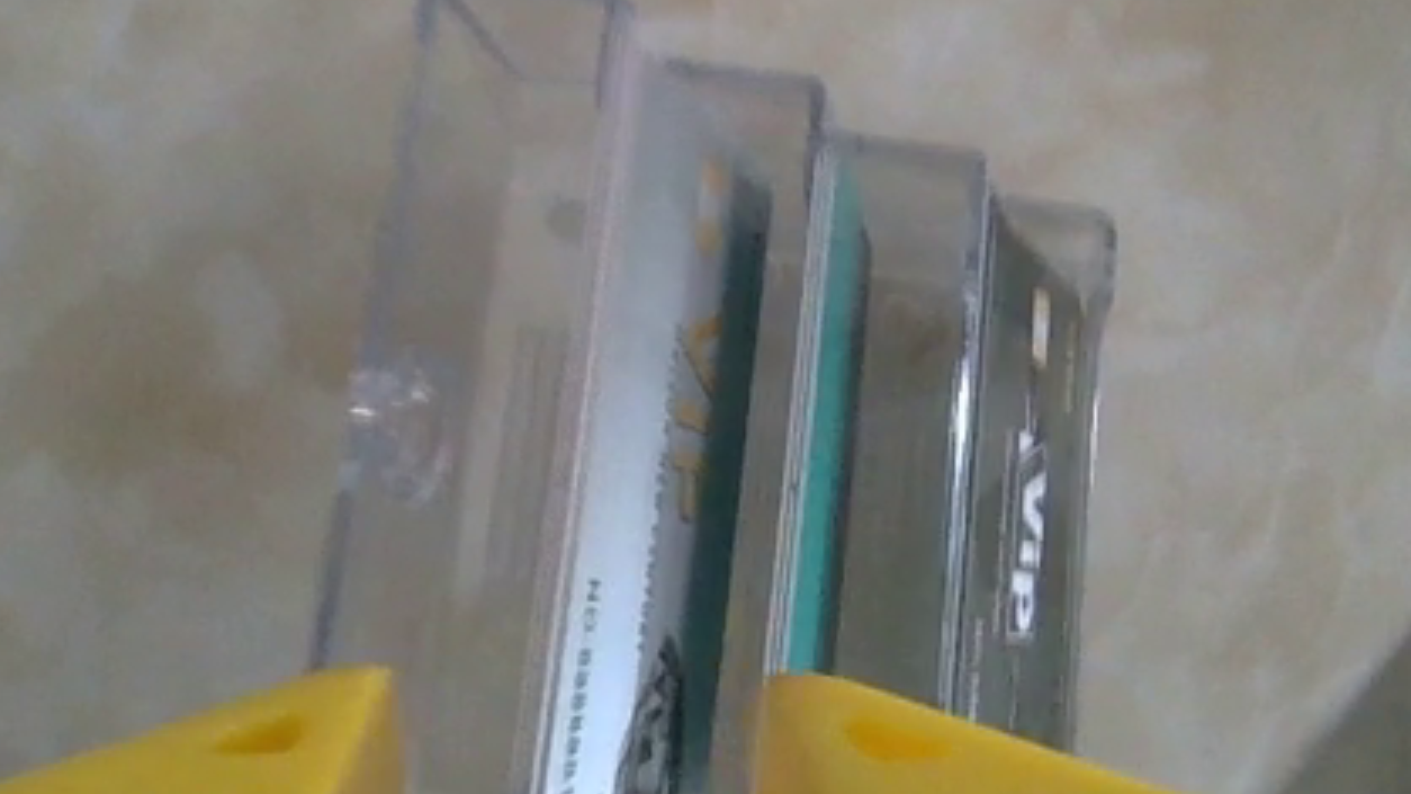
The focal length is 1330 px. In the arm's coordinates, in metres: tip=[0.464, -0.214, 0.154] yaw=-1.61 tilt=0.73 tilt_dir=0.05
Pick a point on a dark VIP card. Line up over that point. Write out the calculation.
Dark VIP card: pixel (1027, 515)
Where the gripper would land: (608, 706)
Error right in the picture ≈ 0.055 m
Error up in the picture ≈ 0.023 m
Picture right, in the arm's axes = (cos(yaw), sin(yaw)) = (cos(-1.61), sin(-1.61)) = (-0.039, -0.999)
Picture up, in the arm's axes = (-sin(yaw), cos(yaw)) = (0.999, -0.039)
Move = error right × picture right + error up × picture up = 0.055 × (-0.039, -0.999) + 0.023 × (0.999, -0.039) = (0.021, -0.056) m
Target = tip + move = (0.464, -0.214) + (0.021, -0.056) = (0.485, -0.270) m
Distance to move = √(0.021² + (-0.056)²) = 0.060 m
Lined up already (within 0.02 m)? 0.060 ≥ 0.02, so no
